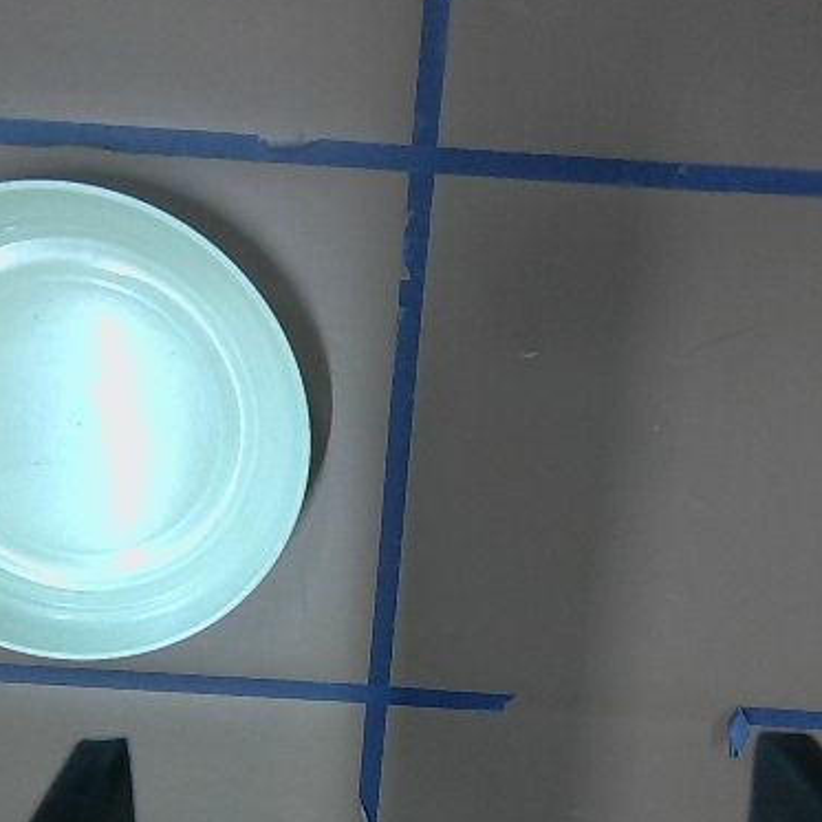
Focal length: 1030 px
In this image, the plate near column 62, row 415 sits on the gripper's left.
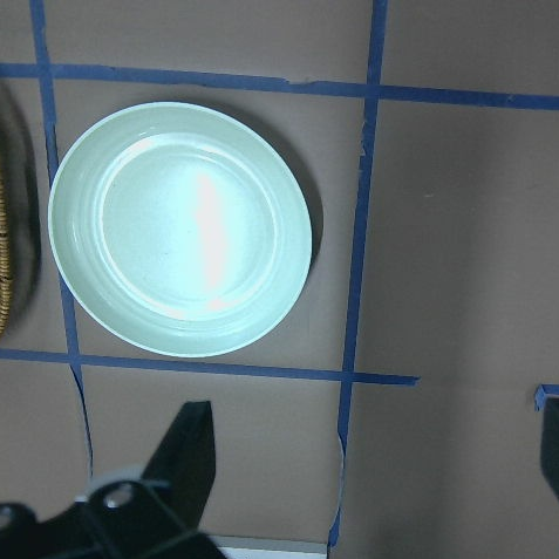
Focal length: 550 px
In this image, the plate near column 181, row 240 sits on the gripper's left.
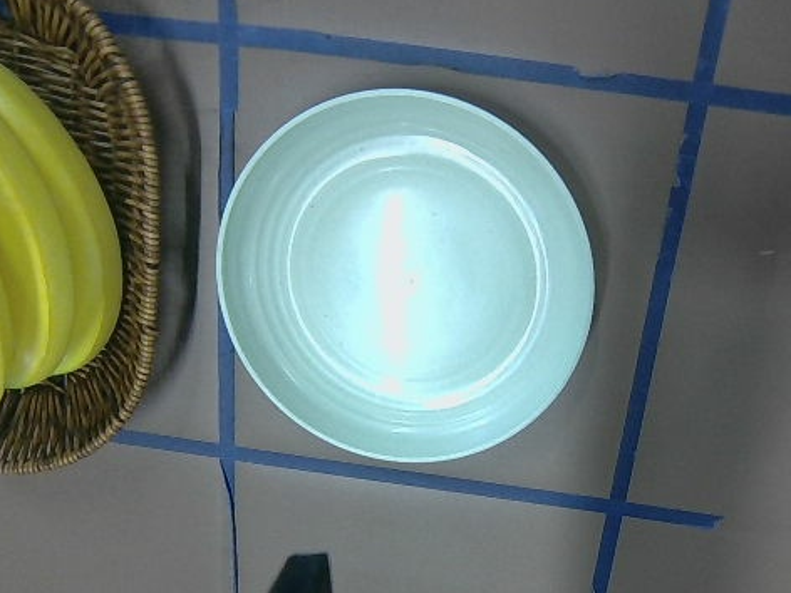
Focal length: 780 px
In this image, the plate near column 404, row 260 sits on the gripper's left.
